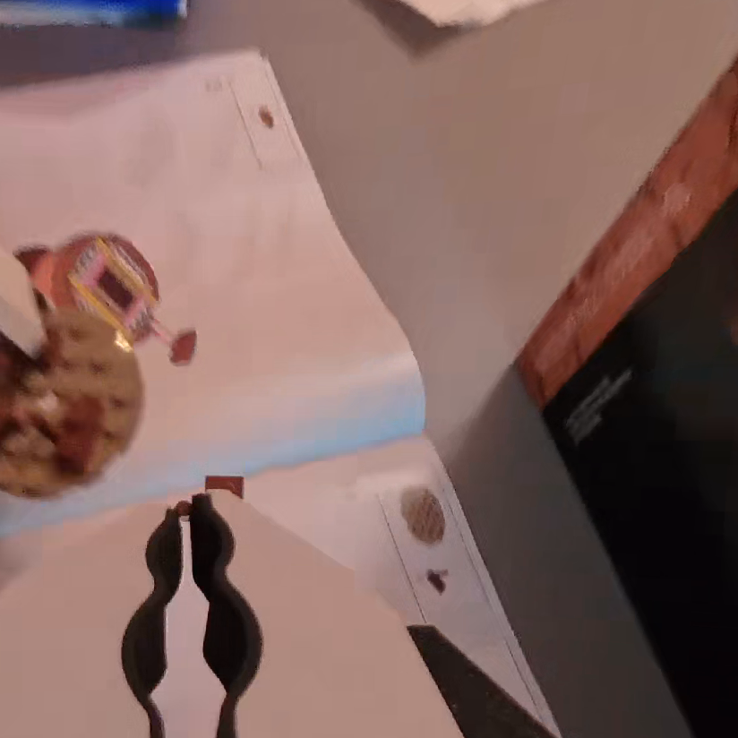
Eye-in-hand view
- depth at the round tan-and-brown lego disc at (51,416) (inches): 6.2
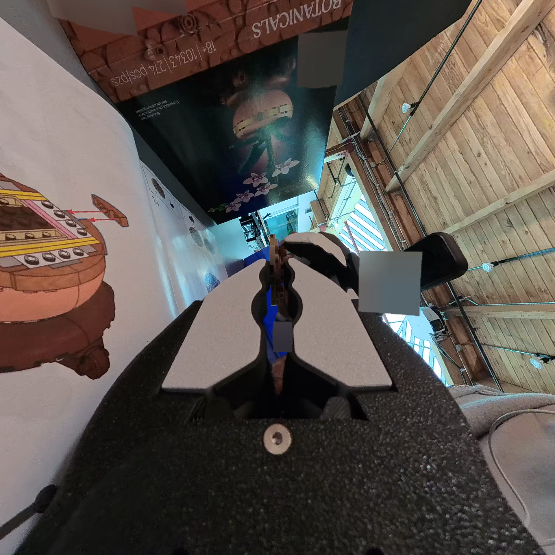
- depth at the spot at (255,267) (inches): 4.6
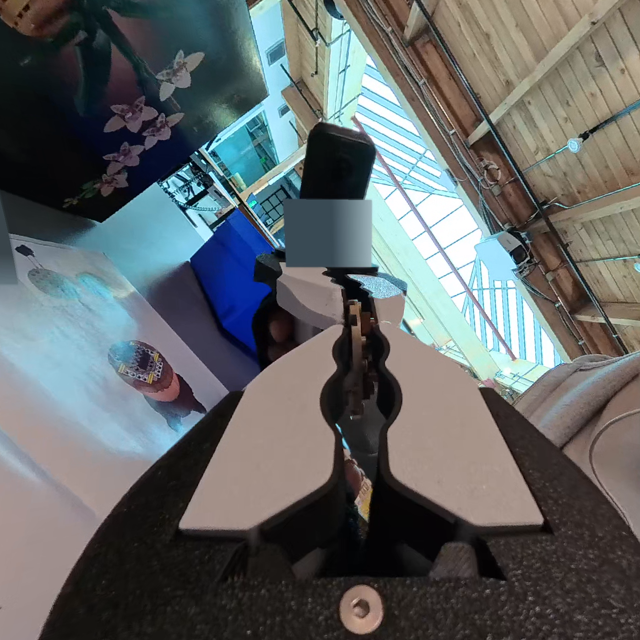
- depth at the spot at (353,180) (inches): 10.1
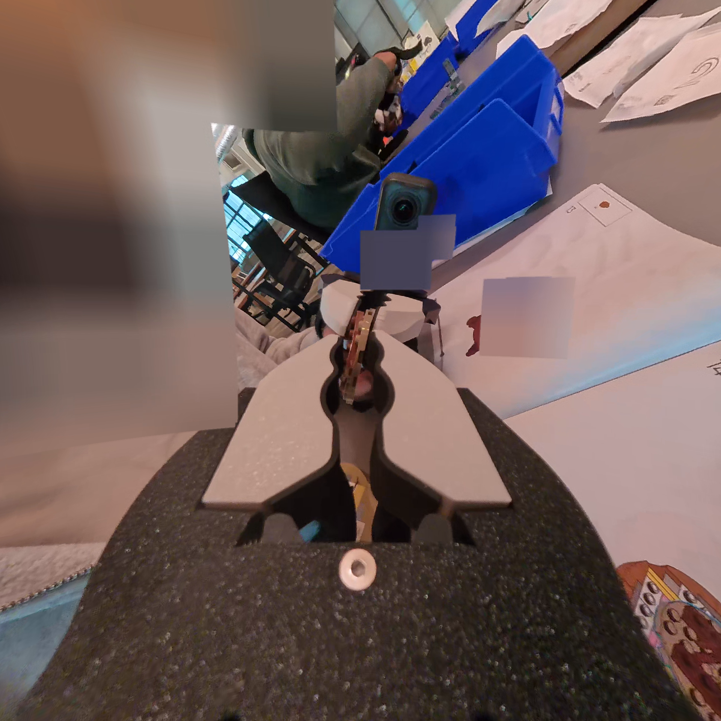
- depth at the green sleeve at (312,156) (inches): 31.5
